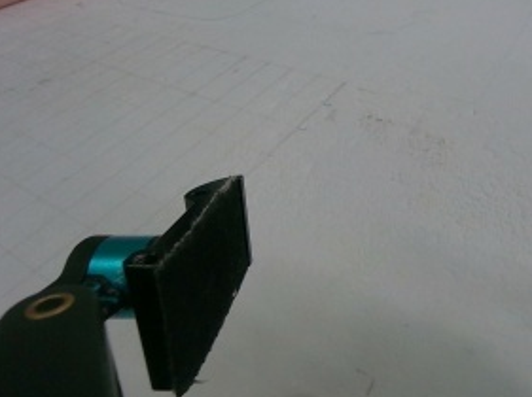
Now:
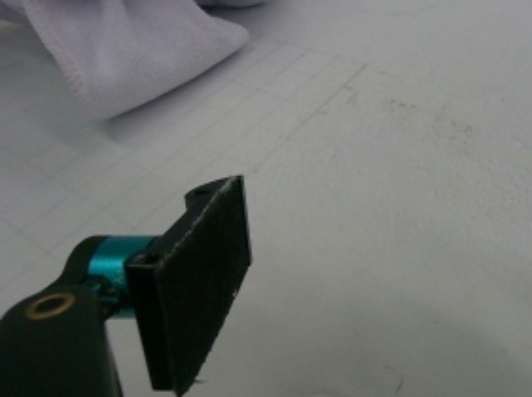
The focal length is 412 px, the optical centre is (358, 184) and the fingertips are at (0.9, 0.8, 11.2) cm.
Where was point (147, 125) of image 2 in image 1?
[132, 146]
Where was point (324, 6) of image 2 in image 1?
[307, 27]
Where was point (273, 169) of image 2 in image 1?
[254, 184]
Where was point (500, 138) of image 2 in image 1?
[472, 149]
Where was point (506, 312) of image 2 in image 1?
[475, 315]
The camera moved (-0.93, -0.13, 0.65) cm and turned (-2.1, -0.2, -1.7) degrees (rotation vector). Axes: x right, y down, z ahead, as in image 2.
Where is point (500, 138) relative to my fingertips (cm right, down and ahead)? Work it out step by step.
Same point in image 1: (472, 149)
Lens distortion: small
Without the rotation = (472, 149) rotated by (2.1, 0.2, 1.7) degrees = (475, 137)
Shift in x = 475 - 500 = -25 px
Pixels from centre = 475 - 358 = 117 px
Depth = (focal length * move right - pixels from centre * move ahead) / shift = (412 * (-0.93) - 117 * 0.65) / (-25) = (-383.16 - 76.05) / (-25) = -459.21 / (-25) = 18.4 cm
Right of the camera = (x - centre x) * depth / focal length = (500 - 358) * 18.4 / 412 = 6.3 cm
Down from the camera = (y - centre y) * depth / focal length = (138 - 184) * 18.4 / 412 = -2.1 cm
From the fingertips = (right, down, depth) - fingertips = (6.3, -2.1, 18.4) - (0.9, 0.8, 11.2) = (5.4, -2.9, 7.2) cm
Between the fingers? no
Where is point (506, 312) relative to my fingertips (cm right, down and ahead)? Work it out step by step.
Same point in image 1: (475, 315)
Lens distortion: small
Without the rotation = (475, 315) rotated by (2.1, 0.2, 1.7) degrees = (472, 302)
Shift in x = 472 - 506 = -34 px
Pixels from centre = 472 - 358 = 114 px
Depth = (focal length * move right - pixels from centre * move ahead) / shift = (412 * (-0.93) - 114 * 0.65) / (-34) = (-383.16 - 74.1) / (-34) = -457.26 / (-34) = 13.4 cm
Right of the camera = (x - centre x) * depth / focal length = (506 - 358) * 13.4 / 412 = 4.8 cm
Down from the camera = (y - centre y) * depth / focal length = (312 - 184) * 13.4 / 412 = 4.2 cm
From the fingertips = (right, down, depth) - fingertips = (4.8, 4.2, 13.4) - (0.9, 0.8, 11.2) = (3.9, 3.4, 2.2) cm
Between the fingers? no
